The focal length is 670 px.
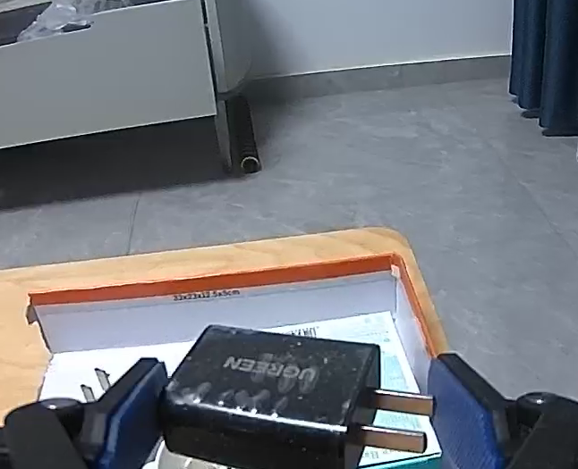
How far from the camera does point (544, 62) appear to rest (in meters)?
1.375

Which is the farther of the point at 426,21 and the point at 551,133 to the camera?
the point at 426,21

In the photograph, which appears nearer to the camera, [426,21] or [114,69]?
[114,69]

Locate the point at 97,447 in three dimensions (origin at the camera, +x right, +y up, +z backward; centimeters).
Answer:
(-3.0, -3.3, -9.7)

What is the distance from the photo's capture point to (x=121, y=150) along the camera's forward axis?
156.1 cm

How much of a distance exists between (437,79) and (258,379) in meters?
1.702

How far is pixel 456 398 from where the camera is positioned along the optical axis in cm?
11.5

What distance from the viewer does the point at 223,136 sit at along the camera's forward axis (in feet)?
4.530

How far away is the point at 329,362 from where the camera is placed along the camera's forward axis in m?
0.134

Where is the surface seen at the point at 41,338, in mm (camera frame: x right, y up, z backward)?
(-165, -70, -421)

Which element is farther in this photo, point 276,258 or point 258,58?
point 258,58

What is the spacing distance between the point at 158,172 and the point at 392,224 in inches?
21.59

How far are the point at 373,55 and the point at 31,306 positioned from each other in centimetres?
145.0

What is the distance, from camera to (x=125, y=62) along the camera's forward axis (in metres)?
1.142

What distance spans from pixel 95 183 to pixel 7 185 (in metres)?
0.237

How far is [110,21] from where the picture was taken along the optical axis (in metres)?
1.100

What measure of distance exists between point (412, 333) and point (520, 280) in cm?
75.5

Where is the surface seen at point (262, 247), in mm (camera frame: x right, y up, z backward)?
(-19, -10, -494)

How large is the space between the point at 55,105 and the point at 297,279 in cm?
93.8

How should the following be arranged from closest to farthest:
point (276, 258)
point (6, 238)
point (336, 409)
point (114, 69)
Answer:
point (336, 409), point (276, 258), point (114, 69), point (6, 238)

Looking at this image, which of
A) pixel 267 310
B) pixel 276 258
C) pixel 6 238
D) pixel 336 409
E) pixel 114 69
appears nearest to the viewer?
pixel 336 409

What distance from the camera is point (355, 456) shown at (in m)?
0.126

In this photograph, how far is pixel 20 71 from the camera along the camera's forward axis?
44.34 inches
